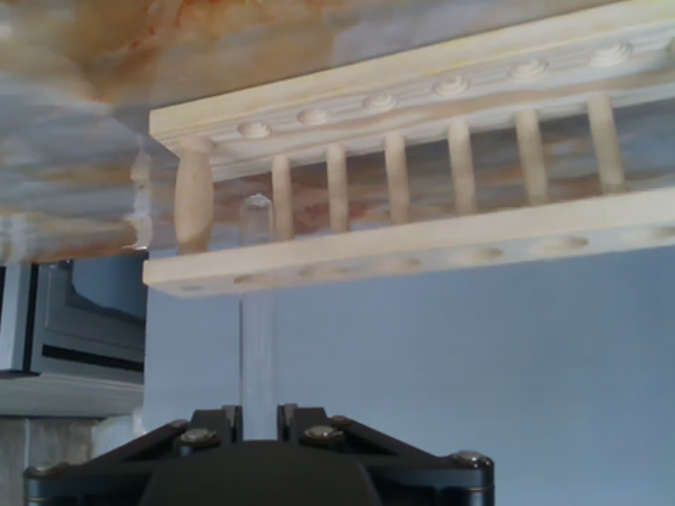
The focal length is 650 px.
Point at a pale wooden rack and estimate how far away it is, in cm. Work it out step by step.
Position in the image: (623, 53)
Endpoints: (426, 48), (451, 268)
Size in the image = √((451 - 426)² + (268 - 48)²) = 221 px
True size ≈ 8.9 cm
Depth = focal length · true size / size in the image = 650 · 8.9 / 221 = 26.2 cm
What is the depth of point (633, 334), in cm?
57.0
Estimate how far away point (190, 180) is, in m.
0.288
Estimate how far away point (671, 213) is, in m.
0.214
